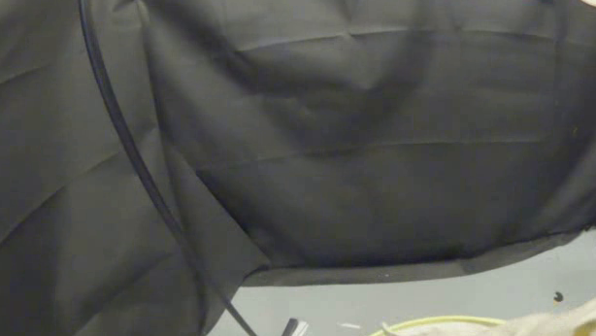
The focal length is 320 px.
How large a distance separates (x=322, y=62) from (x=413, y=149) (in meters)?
0.320

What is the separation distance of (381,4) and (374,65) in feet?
0.595

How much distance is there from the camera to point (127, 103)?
0.755 metres

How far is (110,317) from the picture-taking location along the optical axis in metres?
0.645

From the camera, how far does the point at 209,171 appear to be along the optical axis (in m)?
0.891

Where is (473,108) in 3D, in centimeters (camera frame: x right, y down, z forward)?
(40.2, -17.7, 63.7)

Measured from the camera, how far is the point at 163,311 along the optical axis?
76.8 cm

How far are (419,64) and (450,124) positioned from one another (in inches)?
7.00

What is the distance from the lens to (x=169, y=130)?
2.859 feet

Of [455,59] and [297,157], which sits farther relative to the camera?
[297,157]

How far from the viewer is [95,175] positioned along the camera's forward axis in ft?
2.150

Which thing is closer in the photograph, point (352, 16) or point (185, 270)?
point (352, 16)

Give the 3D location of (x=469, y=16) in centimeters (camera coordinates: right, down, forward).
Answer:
(37.7, -43.2, 56.8)

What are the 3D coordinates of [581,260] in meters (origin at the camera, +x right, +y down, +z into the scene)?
(0.925, 0.296, 0.648)

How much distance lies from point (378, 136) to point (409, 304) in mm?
543

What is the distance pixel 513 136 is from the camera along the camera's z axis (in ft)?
2.054

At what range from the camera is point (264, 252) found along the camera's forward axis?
3.196 ft

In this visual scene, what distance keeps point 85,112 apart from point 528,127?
1099mm

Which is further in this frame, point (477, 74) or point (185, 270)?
point (185, 270)

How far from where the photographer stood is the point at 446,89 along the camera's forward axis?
643mm

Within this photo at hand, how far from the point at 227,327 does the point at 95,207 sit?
0.598 meters
